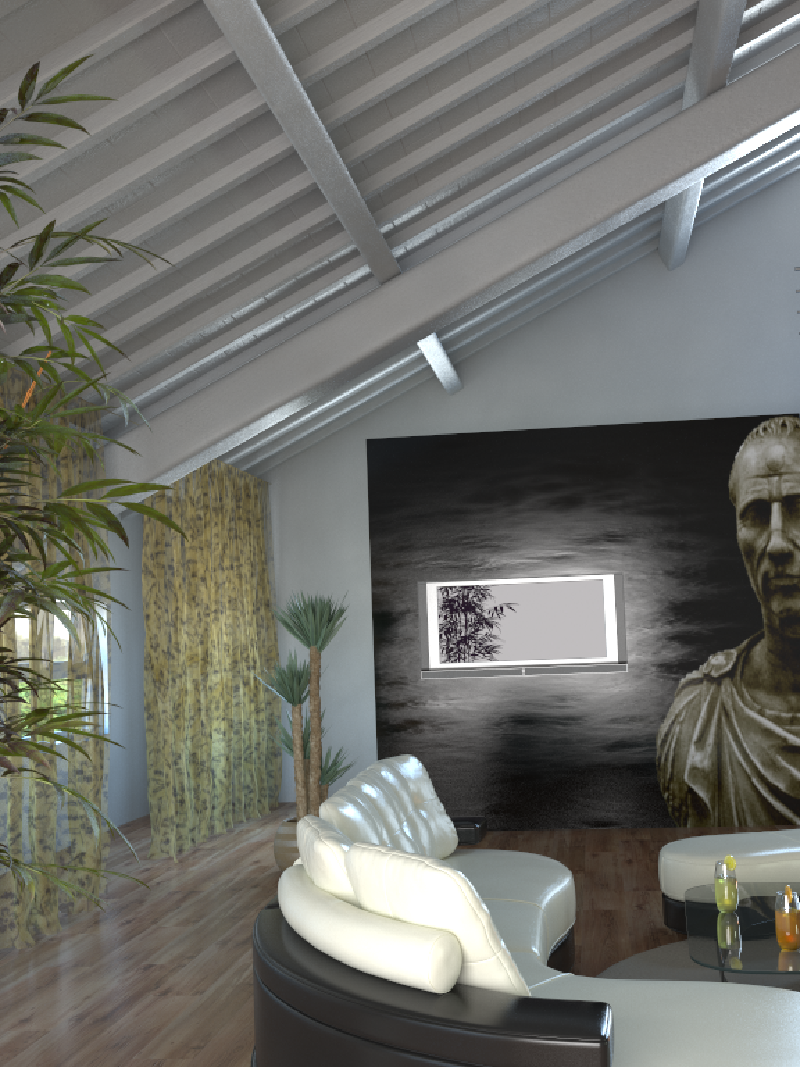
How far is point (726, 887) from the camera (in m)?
4.110
